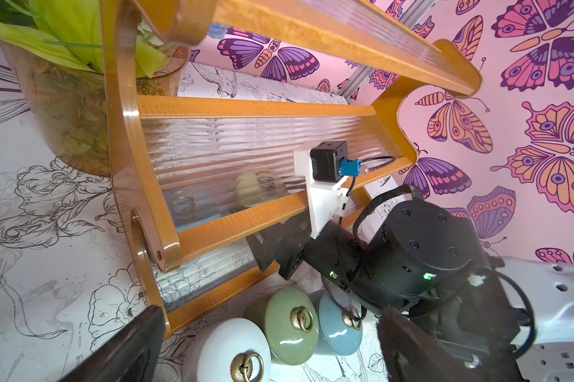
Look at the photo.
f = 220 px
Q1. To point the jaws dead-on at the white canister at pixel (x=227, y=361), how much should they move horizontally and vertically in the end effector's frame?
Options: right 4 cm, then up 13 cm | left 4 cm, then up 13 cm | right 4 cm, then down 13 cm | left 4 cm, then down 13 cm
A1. left 4 cm, then down 13 cm

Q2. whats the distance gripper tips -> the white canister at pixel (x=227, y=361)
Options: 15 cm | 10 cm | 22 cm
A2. 15 cm

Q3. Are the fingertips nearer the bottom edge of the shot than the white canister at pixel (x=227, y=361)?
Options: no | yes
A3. no

